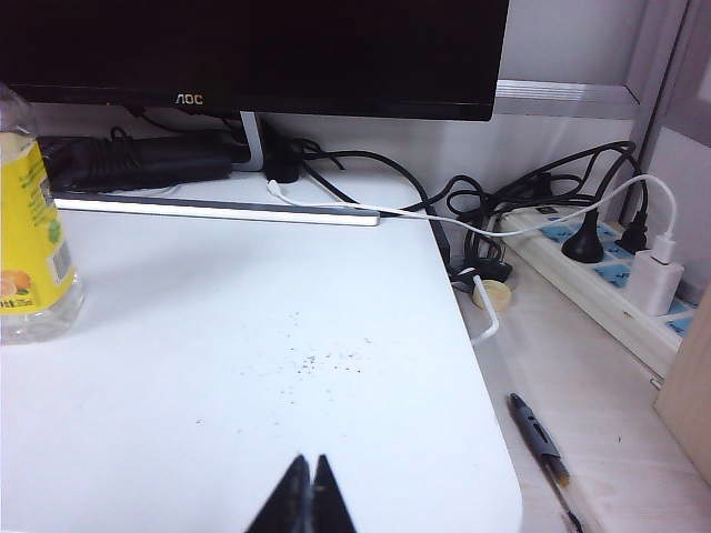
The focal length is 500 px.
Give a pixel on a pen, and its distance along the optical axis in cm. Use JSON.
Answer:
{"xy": [539, 436], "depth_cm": 31.9}

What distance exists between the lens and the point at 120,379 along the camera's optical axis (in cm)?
26.8

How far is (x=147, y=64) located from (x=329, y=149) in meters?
0.21

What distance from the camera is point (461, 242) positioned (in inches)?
21.12

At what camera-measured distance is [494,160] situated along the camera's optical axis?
596mm

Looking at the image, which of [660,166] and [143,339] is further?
[660,166]

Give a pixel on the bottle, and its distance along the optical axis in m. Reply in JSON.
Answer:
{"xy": [32, 228], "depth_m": 0.266}

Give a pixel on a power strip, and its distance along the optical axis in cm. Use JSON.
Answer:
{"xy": [606, 272], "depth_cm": 44.8}

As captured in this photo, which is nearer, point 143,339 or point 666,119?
point 143,339

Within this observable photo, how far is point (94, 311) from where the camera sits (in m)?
0.32

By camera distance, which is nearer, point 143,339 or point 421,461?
point 421,461

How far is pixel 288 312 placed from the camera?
0.33m

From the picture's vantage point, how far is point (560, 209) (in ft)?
1.82

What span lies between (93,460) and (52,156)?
1.215 ft

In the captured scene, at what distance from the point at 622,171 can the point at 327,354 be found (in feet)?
1.47

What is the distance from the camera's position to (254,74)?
44.2cm

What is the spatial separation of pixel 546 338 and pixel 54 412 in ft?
1.15

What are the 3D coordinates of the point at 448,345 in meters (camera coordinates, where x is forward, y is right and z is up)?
(0.307, 0.053, -0.049)

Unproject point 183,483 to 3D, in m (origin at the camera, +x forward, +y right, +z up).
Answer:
(0.215, -0.075, -0.093)

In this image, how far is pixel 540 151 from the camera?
593mm
